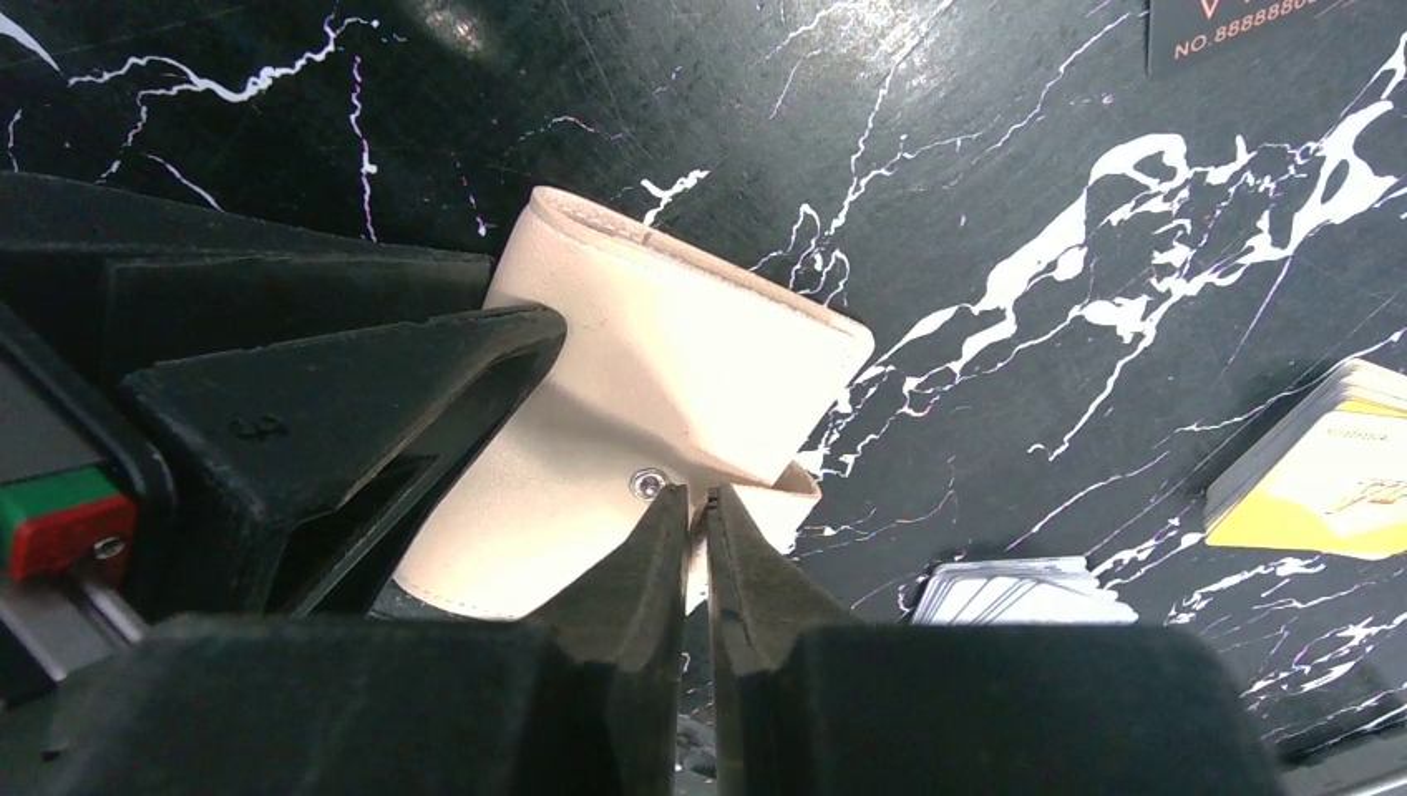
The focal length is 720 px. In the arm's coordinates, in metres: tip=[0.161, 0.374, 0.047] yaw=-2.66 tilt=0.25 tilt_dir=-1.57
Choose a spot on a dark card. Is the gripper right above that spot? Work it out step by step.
Dark card: at (1180, 32)
Going straight down, the gripper lands at: (688, 455)
Error right in the image ~ 0.094 m
Error up in the image ~ 0.081 m
Image right, in the arm's axes = (cos(yaw), sin(yaw)) = (cos(-2.66), sin(-2.66)) = (-0.886, -0.463)
Image up, in the arm's axes = (-sin(yaw), cos(yaw)) = (0.463, -0.886)
Move = error right * image right + error up * image up = 0.094 * (-0.886, -0.463) + 0.081 * (0.463, -0.886) = (-0.046, -0.115) m
Target = tip + move = (0.161, 0.374) + (-0.046, -0.115) = (0.115, 0.259) m
Distance to move = sqrt((-0.046)**2 + (-0.115)**2) = 0.124 m
Lined up (within 0.02 m)? 0.124 >= 0.02, so no
